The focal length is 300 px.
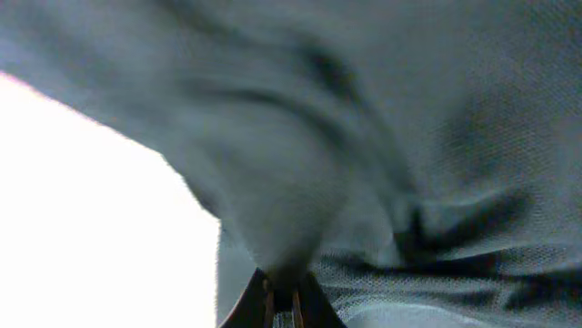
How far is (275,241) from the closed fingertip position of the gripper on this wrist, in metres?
0.022

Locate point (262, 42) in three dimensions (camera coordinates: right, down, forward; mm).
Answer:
(-9, -40, 98)

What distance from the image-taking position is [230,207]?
0.117 m

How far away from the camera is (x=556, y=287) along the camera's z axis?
0.116 metres

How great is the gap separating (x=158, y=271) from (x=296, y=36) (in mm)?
117

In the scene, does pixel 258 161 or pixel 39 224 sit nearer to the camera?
pixel 258 161

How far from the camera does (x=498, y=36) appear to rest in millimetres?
85

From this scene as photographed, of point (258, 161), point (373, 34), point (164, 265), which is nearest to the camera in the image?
point (373, 34)

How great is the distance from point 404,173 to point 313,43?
5.6cm

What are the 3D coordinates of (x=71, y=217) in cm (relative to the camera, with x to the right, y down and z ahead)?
(-10.1, 2.5, 13.6)

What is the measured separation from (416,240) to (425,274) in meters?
0.015

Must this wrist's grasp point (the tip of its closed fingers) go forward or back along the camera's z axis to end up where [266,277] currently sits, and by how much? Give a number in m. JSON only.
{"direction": "back", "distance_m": 0.018}

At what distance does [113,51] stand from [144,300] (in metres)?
0.114

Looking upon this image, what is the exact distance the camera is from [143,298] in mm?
143

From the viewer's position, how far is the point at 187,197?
4.74 inches

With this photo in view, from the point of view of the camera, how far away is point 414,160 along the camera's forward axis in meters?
0.105

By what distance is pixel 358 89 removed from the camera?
3.90 inches

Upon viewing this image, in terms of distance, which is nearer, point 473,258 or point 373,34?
point 373,34

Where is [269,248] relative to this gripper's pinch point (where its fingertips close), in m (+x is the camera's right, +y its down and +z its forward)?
(-0.007, -0.001, 0.021)

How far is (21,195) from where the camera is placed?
0.449 feet

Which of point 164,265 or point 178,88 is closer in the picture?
point 178,88

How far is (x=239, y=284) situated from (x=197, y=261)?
0.021 m

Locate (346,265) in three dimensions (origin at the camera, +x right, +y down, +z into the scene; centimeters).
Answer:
(2.4, 4.2, 12.0)

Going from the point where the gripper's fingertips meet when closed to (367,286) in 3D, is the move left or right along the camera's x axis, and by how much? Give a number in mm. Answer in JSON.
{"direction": "right", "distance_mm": 33}

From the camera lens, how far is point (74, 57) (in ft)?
0.359

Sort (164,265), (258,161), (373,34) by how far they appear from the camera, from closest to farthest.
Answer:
(373,34)
(258,161)
(164,265)

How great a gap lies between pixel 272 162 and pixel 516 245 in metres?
0.097
